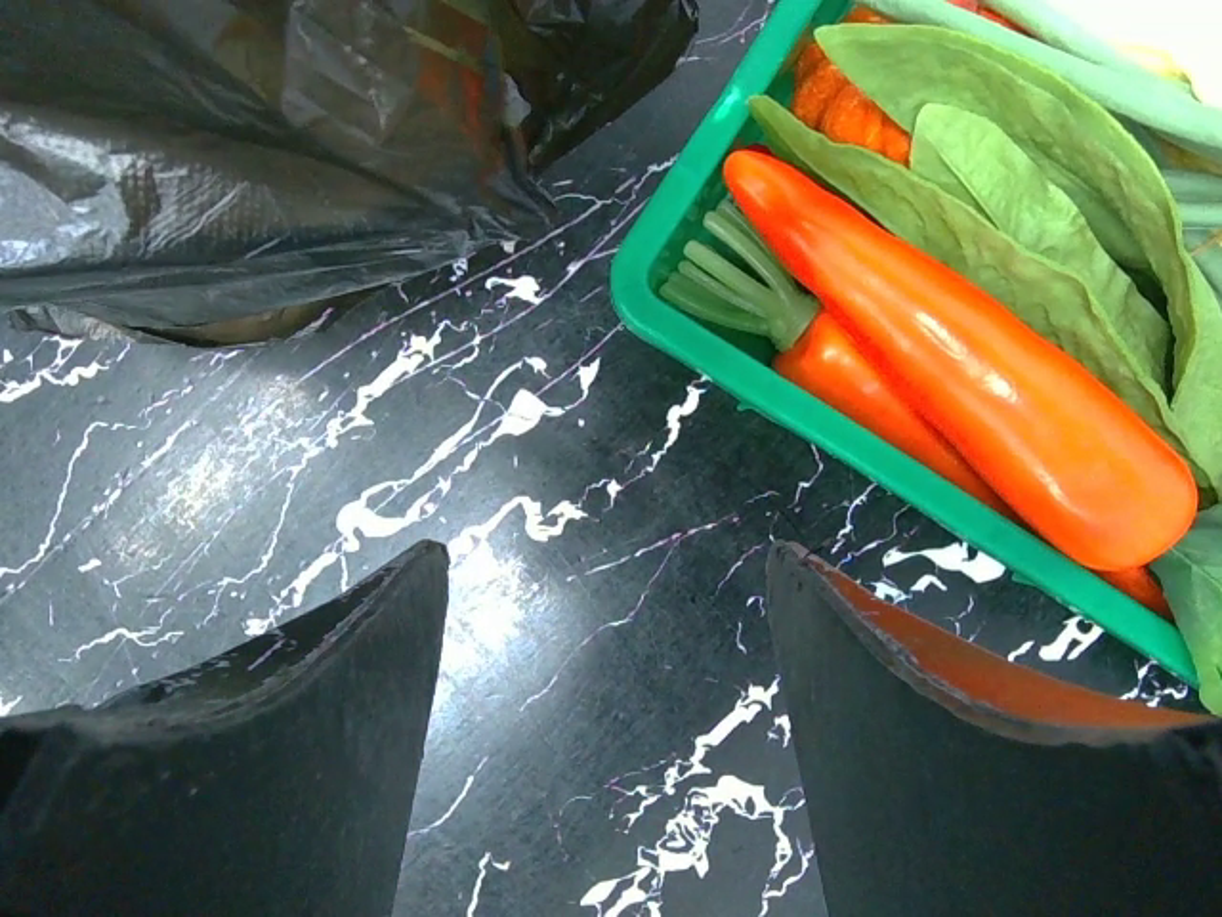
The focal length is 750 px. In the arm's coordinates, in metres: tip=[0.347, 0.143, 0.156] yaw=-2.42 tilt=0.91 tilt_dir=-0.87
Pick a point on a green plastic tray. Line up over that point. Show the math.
Green plastic tray: at (732, 358)
Going straight down, the gripper lands at: (607, 529)
Gap right in the image ≈ 0.039 m
Gap up in the image ≈ 0.055 m
Image right, in the arm's axes = (cos(yaw), sin(yaw)) = (cos(-2.42), sin(-2.42)) = (-0.751, -0.661)
Image up, in the arm's axes = (-sin(yaw), cos(yaw)) = (0.661, -0.751)
Move = gap right × image right + gap up × image up = 0.039 × (-0.751, -0.661) + 0.055 × (0.661, -0.751) = (0.007, -0.067) m
New position = tip + move = (0.347, 0.143) + (0.007, -0.067) = (0.354, 0.076) m
Length of the move = √(0.007² + (-0.067)²) = 0.067 m
Already lined up (within 0.02 m)? 0.067 ≥ 0.02, so no
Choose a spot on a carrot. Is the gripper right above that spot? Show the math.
Carrot: at (1058, 447)
Going straight down, the gripper lands at: (607, 529)
Gap right in the image ≈ 0.132 m
Gap up in the image ≈ 0.025 m
Image right, in the arm's axes = (cos(yaw), sin(yaw)) = (cos(-2.42), sin(-2.42)) = (-0.751, -0.661)
Image up, in the arm's axes = (-sin(yaw), cos(yaw)) = (0.661, -0.751)
Move = gap right × image right + gap up × image up = 0.132 × (-0.751, -0.661) + 0.025 × (0.661, -0.751) = (-0.083, -0.106) m
New position = tip + move = (0.347, 0.143) + (-0.083, -0.106) = (0.264, 0.037) m
Length of the move = √((-0.083)² + (-0.106)²) = 0.135 m
Lined up (within 0.02 m)? 0.135 ≥ 0.02, so no
